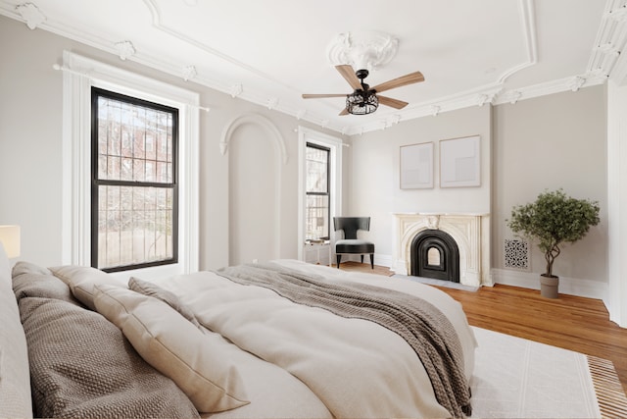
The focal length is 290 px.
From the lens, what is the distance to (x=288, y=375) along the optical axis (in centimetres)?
95

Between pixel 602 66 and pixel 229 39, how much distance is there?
426cm

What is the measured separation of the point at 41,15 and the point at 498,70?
479 cm

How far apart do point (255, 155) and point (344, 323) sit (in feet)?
11.4

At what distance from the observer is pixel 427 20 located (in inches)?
104

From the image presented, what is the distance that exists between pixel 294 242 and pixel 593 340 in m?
3.62

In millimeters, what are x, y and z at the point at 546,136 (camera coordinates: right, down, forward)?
(3263, -1017, 4051)

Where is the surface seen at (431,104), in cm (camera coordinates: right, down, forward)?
(196, -174, 479)

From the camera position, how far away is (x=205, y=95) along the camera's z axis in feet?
12.1

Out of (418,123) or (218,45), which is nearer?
(218,45)

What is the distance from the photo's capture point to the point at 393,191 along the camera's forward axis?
17.8 ft

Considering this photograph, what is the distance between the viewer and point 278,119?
4578 millimetres

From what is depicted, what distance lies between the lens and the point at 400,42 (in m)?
3.00

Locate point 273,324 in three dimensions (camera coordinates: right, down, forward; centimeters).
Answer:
(-17, 48, 122)

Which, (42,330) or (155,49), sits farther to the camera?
(155,49)

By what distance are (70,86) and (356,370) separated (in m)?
3.39

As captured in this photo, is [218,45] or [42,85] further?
[218,45]

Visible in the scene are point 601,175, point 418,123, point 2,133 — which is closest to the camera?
point 2,133

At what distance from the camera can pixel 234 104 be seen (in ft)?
13.1

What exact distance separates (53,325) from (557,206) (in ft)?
14.9

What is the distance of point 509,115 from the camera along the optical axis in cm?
432

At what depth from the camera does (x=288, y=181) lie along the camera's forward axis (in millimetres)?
4695

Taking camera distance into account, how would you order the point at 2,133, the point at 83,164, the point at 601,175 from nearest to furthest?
the point at 2,133, the point at 83,164, the point at 601,175
